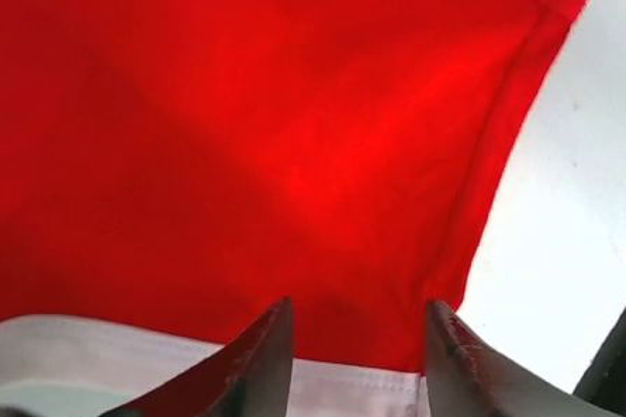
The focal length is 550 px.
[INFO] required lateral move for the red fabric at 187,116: Left.
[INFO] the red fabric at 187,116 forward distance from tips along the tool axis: 6 cm.
